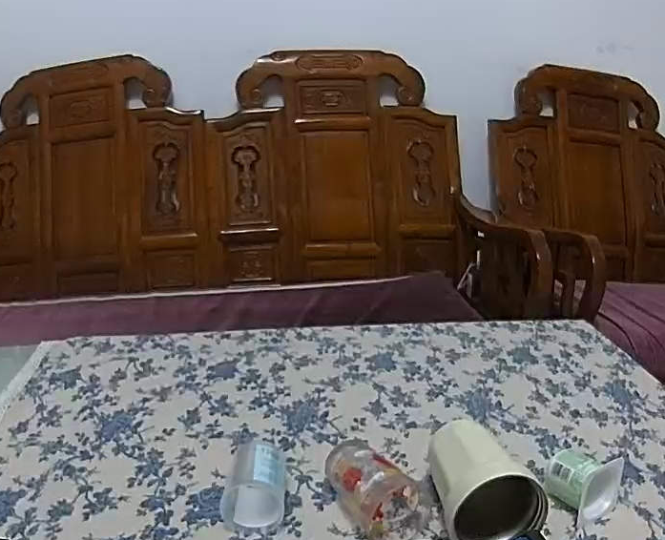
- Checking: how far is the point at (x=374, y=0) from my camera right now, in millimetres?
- approx. 1597 mm
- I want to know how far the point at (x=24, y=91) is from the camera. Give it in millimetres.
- approx. 1526 mm
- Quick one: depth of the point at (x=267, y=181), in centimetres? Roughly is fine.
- approx. 161 cm
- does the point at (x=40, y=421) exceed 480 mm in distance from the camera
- yes
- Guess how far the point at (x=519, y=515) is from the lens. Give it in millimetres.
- approx. 487 mm
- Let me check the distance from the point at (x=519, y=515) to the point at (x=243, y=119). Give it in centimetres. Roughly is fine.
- approx. 136 cm
